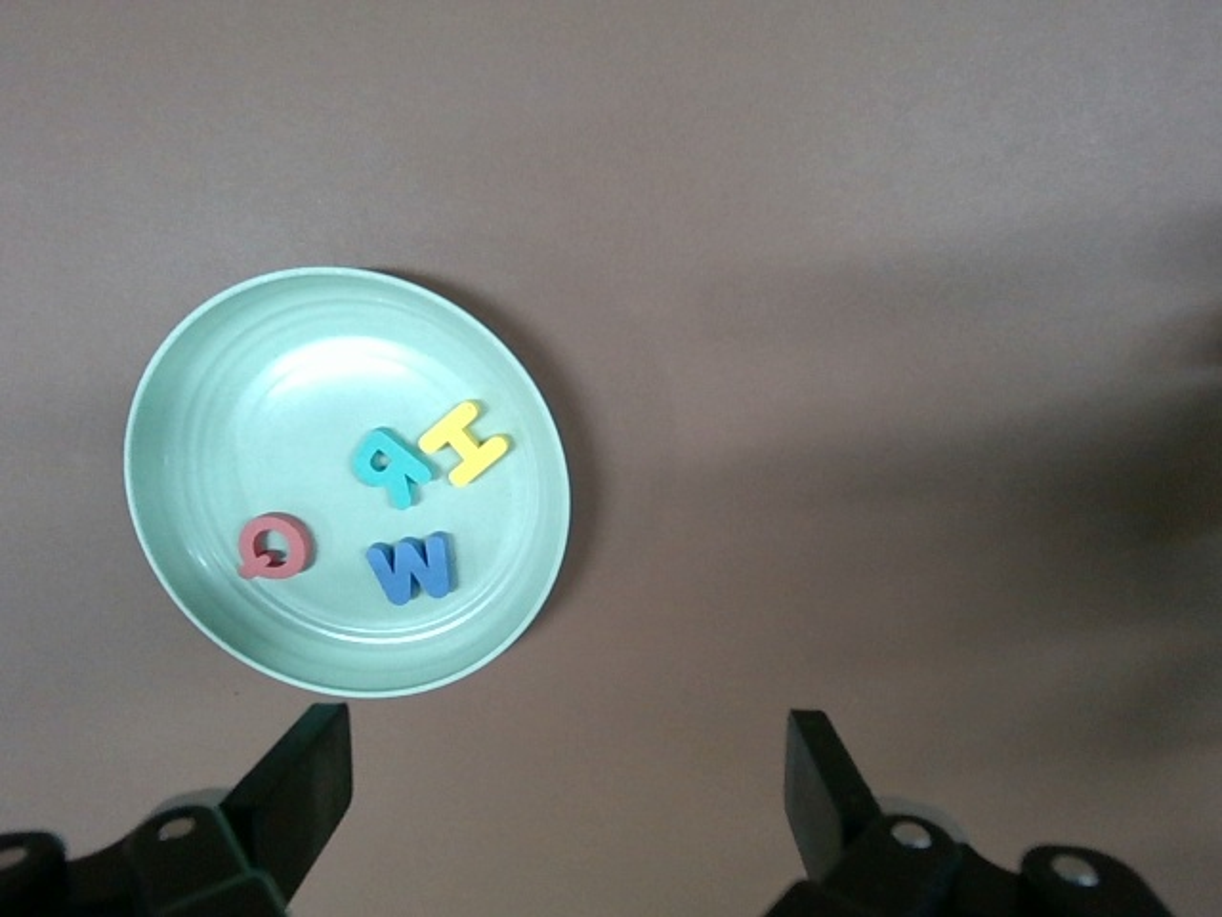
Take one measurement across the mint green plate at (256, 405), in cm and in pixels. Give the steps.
Real span ≈ 19.6 cm
Edge pixels: (126, 482), (568, 482)
Apparent span = 568 − 126 = 442 px
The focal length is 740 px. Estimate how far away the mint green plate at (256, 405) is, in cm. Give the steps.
Depth = focal length × real span ÷ apparent span = 740 × 19.6 ÷ 442 = 32.8 cm
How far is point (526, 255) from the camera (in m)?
0.325
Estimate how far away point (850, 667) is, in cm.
37.6
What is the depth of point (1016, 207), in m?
0.319
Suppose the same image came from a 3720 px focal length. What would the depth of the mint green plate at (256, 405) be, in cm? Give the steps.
Depth = focal length × real span ÷ apparent span = 3720 × 19.6 ÷ 442 = 165.0 cm
